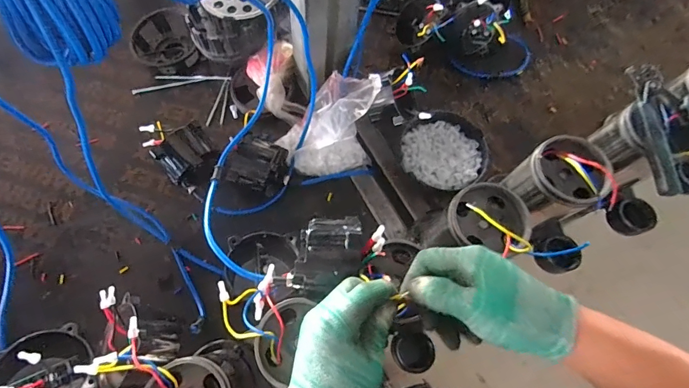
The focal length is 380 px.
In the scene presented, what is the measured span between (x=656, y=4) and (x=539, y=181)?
2.103 ft

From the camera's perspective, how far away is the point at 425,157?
0.666 metres

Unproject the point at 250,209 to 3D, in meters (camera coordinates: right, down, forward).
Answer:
(-0.156, 0.025, 0.622)

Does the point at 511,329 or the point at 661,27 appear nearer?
the point at 511,329

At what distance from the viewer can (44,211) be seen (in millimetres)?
605

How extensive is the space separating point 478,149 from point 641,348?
0.399 m

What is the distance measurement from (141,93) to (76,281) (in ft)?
1.154

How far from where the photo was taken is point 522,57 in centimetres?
75.2

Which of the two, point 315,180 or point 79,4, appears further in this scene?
point 315,180

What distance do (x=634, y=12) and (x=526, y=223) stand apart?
26.04 inches

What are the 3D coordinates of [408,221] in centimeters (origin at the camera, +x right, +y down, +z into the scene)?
(11.0, 4.7, 69.1)

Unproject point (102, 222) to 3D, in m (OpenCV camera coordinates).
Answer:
(-0.400, 0.047, 0.603)

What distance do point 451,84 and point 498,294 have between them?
519 mm

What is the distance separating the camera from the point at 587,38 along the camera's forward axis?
0.787 metres

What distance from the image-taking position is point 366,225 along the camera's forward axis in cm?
64.8

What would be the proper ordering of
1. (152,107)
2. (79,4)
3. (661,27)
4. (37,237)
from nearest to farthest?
(79,4) < (37,237) < (152,107) < (661,27)

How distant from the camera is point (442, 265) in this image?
35.8 centimetres

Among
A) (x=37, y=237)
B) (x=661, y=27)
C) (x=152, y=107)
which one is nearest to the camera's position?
(x=37, y=237)

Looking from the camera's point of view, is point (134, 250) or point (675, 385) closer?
point (675, 385)

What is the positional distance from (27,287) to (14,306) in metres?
0.030

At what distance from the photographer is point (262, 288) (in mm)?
425

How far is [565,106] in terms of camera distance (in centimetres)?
73.7

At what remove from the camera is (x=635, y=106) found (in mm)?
519
